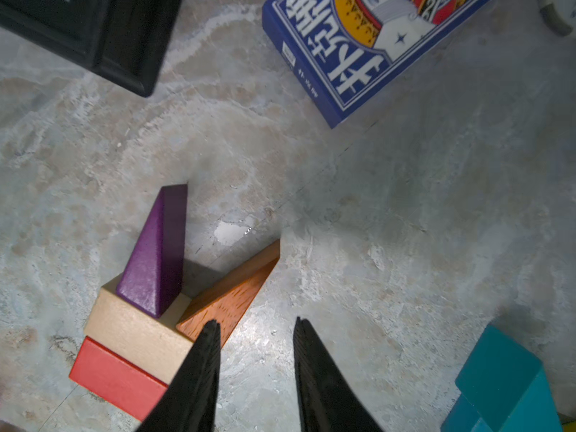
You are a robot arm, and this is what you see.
The width of the purple wedge seen at (156, 257) is 0.03 m.
Taking depth into account, the purple wedge seen at (156, 257) and the brown wedge seen at (230, 291) are 0.04 m apart.
